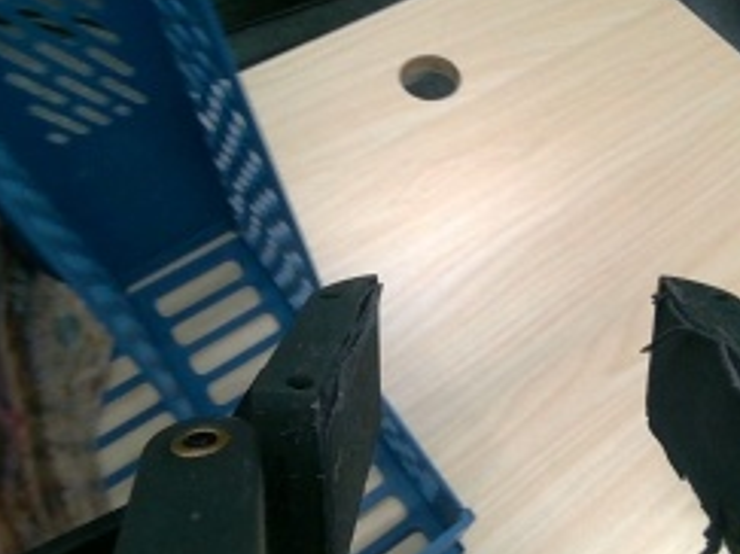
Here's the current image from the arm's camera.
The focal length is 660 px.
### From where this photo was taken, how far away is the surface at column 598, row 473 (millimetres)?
It's about 387 millimetres away.

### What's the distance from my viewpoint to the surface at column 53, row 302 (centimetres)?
Around 40.4 centimetres.

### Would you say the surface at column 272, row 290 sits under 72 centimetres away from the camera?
Yes.

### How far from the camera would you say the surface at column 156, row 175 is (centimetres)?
Looks like 40.0 centimetres.

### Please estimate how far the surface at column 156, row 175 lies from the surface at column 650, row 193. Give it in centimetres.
About 34.3 centimetres apart.

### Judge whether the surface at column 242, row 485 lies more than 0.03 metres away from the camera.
Yes.

